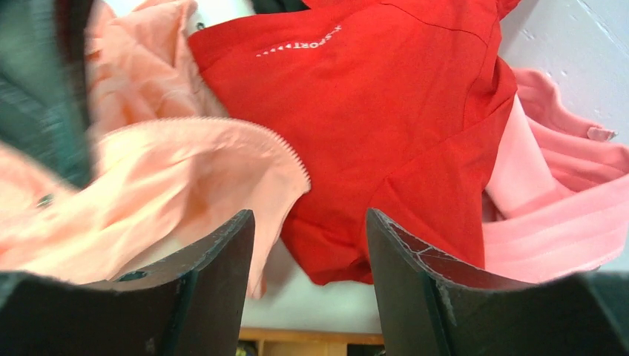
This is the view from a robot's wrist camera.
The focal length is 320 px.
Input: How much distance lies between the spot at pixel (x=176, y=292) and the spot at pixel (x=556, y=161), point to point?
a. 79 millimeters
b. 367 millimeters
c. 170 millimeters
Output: b.
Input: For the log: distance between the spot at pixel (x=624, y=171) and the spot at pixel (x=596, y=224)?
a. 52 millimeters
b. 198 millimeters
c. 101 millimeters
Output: a.
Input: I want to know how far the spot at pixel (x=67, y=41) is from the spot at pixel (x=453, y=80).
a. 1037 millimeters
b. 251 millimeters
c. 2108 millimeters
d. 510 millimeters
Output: b.
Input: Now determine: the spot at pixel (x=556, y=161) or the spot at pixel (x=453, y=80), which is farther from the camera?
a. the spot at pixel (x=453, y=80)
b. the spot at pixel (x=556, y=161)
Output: b.
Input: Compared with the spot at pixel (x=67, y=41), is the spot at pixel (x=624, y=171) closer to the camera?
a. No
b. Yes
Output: a.
